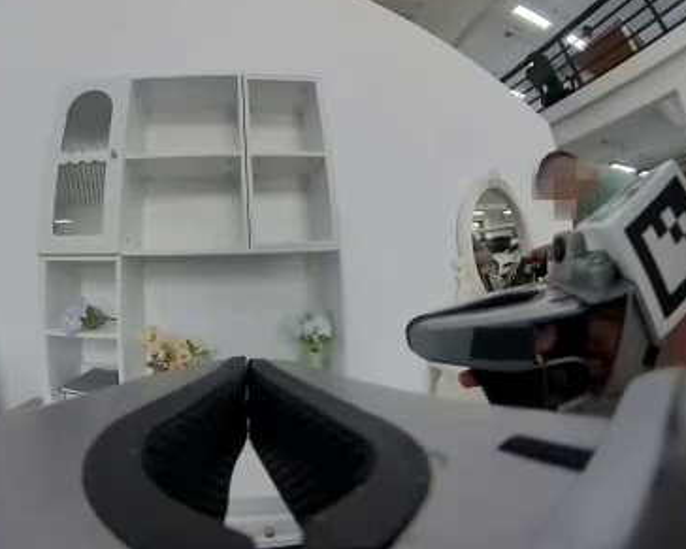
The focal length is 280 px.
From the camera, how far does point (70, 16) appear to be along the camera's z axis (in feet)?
2.141

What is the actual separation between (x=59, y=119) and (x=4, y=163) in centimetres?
54.5

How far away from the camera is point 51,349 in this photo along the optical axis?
614 mm

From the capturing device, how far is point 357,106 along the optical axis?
4.143 ft

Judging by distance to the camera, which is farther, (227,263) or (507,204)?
(507,204)

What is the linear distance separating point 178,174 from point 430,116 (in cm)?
131.6

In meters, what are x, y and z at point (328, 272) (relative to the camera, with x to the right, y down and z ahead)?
(-0.049, -0.006, 1.046)

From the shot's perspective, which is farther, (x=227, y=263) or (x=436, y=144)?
(x=436, y=144)

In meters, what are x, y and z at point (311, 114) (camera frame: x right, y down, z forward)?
(-0.091, -0.615, 0.999)

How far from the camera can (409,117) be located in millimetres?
1378

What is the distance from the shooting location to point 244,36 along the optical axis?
104.6cm

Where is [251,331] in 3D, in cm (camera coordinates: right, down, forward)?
(-34.5, 23.1, 108.9)

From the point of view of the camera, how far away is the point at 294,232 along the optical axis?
1.139 meters

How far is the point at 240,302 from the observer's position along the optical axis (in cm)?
107.0

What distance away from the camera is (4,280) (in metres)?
0.664

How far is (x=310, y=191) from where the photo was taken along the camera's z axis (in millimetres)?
1121

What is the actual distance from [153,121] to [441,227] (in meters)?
1.422

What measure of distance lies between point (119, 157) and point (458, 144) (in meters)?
1.621

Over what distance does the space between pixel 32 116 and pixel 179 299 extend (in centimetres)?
116.3

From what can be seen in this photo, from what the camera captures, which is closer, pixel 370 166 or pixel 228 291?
pixel 228 291

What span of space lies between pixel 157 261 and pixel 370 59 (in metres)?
1.474
